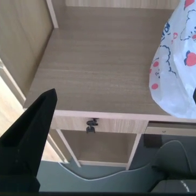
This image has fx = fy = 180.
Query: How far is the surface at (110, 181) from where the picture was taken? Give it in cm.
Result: 99.3 cm
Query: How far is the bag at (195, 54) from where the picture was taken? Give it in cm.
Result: 33.7 cm
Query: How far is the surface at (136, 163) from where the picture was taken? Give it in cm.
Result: 103.8 cm
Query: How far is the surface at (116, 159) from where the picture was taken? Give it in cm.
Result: 95.1 cm
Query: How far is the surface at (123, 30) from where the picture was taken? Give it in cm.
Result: 62.2 cm
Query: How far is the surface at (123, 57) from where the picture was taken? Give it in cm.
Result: 54.5 cm
